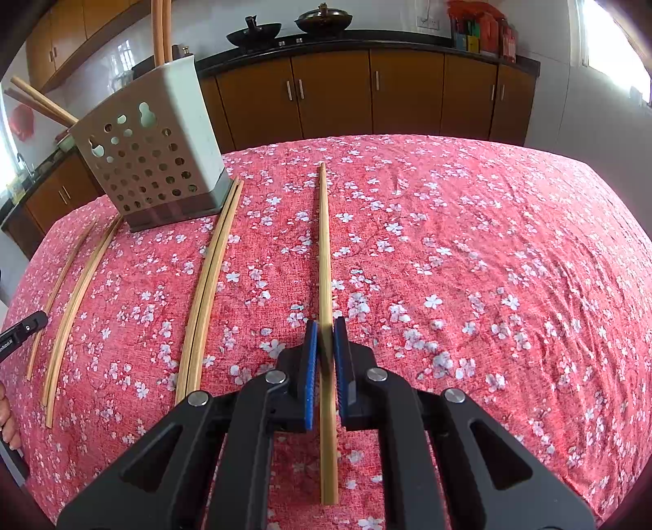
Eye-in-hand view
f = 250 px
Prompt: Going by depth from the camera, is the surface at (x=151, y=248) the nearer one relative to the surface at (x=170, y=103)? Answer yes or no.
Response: no

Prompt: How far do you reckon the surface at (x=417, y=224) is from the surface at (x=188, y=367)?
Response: Close to 183 millimetres.

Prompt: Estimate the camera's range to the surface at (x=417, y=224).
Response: 180 millimetres or so.

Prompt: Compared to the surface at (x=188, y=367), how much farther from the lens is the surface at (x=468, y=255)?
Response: Roughly 38 millimetres farther from the camera.

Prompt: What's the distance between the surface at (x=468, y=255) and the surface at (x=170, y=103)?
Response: Roughly 240 millimetres.

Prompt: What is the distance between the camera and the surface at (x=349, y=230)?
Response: 182 millimetres or so.

